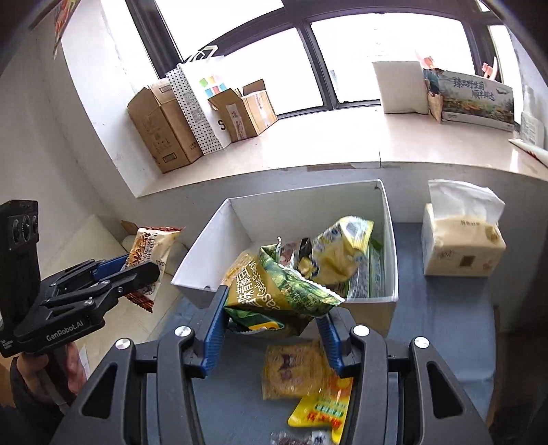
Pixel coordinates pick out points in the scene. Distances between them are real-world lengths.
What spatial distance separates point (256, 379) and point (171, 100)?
0.894 metres

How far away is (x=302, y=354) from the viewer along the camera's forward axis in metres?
0.240

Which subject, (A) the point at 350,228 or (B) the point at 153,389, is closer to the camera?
(A) the point at 350,228

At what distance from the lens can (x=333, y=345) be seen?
71 mm

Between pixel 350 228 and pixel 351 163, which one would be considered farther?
pixel 351 163

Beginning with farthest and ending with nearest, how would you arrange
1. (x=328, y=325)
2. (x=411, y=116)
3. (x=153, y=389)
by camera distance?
(x=411, y=116)
(x=153, y=389)
(x=328, y=325)

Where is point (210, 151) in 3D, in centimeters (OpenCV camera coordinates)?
(-23.9, -34.5, 77.3)

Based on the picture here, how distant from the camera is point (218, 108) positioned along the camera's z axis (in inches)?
26.77

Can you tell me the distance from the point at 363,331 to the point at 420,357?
2.6 cm

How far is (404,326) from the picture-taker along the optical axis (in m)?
0.226

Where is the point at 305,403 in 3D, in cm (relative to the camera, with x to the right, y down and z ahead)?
(4.3, 20.5, 19.6)

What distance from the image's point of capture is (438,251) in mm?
220

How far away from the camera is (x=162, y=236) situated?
16.9 centimetres

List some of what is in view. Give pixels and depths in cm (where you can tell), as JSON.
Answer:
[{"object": "white bin", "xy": [389, 219], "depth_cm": 22.9}, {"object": "pale yellow snack pack", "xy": [295, 370], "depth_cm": 22.7}, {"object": "bright yellow pouch", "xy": [322, 407], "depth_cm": 17.8}, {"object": "green garlic-flavour pea bag", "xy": [274, 291], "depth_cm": 8.8}, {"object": "blue table", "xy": [445, 342]}, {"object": "tissue box", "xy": [462, 240]}]

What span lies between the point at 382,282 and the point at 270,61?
0.942m

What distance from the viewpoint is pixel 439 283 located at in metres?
0.241

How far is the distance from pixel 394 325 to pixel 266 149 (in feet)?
1.690

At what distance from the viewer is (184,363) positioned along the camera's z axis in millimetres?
59
